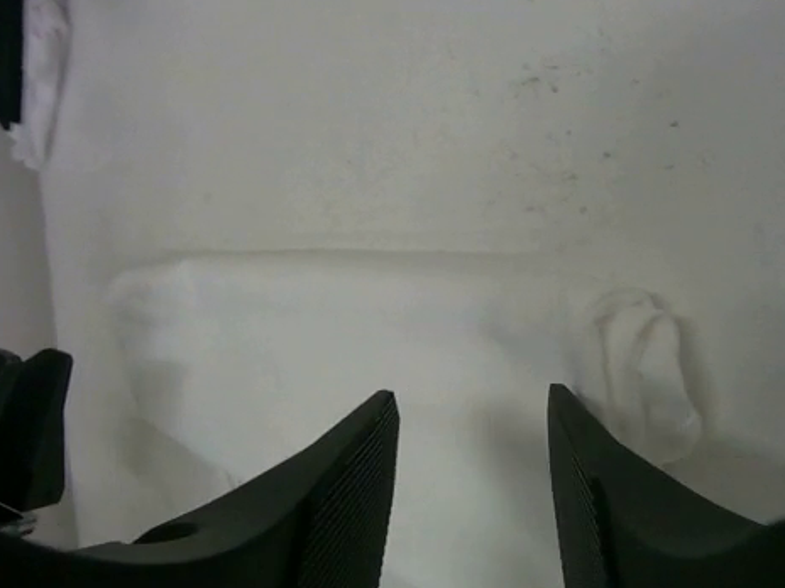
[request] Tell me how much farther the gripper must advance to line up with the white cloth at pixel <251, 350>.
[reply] 107 millimeters
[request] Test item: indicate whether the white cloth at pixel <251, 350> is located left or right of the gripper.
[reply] left
